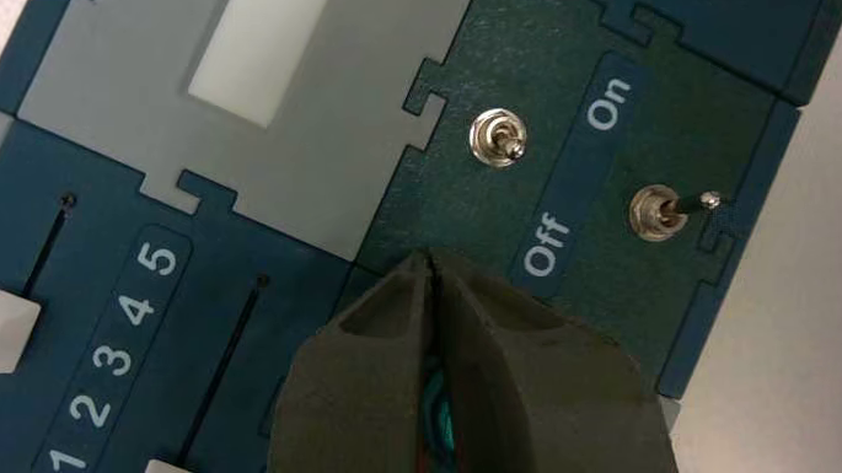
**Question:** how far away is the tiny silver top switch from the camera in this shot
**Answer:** approximately 154mm

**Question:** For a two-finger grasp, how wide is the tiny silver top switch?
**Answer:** approximately 17mm

